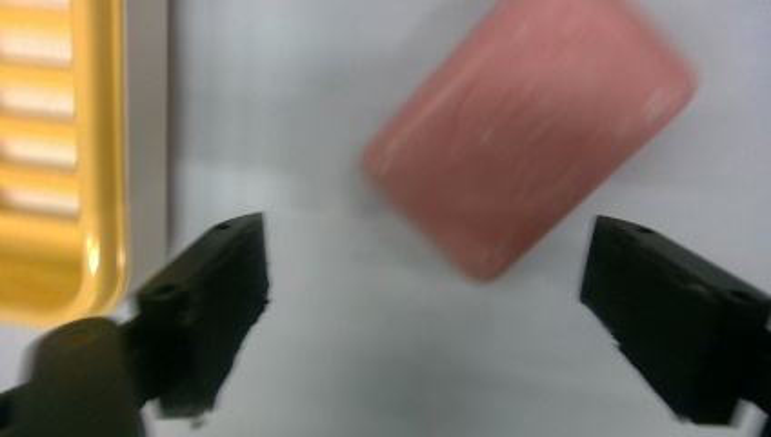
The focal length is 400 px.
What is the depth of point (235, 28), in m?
0.129
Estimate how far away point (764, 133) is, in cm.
12.1
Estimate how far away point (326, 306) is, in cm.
14.7
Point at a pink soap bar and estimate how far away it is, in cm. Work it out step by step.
Location: (531, 137)
Opposite edges: (458, 46), (594, 188)
Size in pixels = sqrt((594 - 458)^2 + (188 - 46)^2) = 197 px
Real size ≈ 5.0 cm
Depth = focal length * real size / size in pixels = 400 * 5.0 / 197 = 10.2 cm
